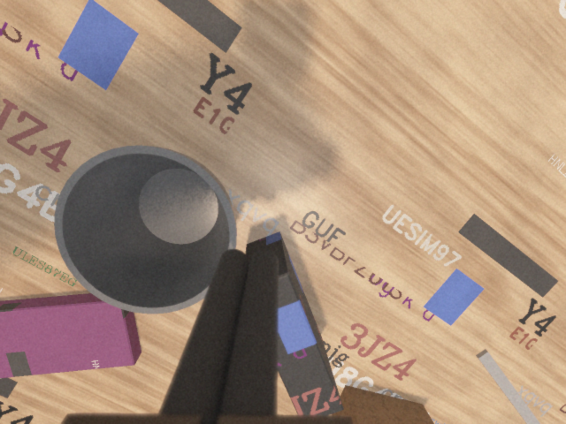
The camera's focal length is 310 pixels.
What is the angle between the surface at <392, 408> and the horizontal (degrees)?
90 degrees
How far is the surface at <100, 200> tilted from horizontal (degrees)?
78 degrees
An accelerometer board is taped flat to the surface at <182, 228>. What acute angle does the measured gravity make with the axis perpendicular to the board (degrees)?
0 degrees
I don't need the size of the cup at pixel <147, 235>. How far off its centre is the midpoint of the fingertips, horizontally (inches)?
1.8 inches
